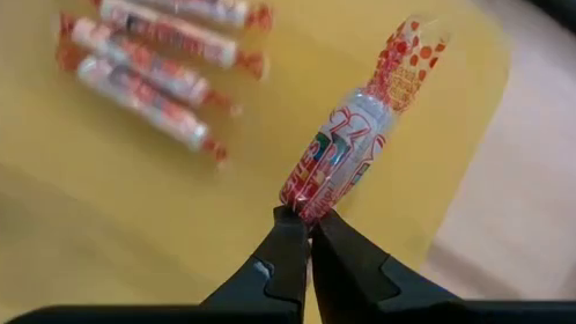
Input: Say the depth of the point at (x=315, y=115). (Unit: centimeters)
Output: 18.9
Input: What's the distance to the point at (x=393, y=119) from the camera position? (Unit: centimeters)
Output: 10.4
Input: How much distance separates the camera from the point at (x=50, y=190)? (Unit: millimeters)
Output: 172
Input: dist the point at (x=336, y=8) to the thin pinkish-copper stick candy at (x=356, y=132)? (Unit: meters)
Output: 0.113
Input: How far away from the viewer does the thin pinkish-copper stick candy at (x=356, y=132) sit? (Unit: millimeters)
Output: 100
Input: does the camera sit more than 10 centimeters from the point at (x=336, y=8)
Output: yes
